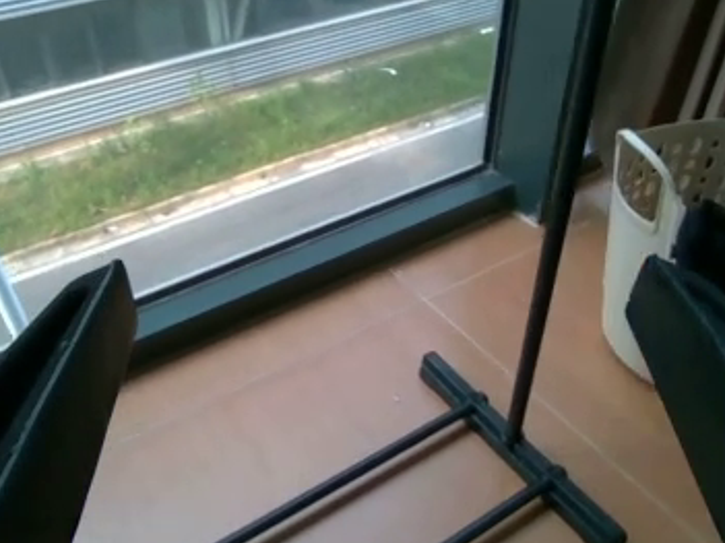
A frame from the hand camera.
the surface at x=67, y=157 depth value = 111.9 cm.
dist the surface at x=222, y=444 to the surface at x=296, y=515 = 18.0 cm.
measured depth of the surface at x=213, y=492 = 96.3 cm.
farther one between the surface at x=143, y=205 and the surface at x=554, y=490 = The surface at x=143, y=205.
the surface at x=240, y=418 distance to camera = 107.9 cm.
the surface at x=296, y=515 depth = 93.0 cm.
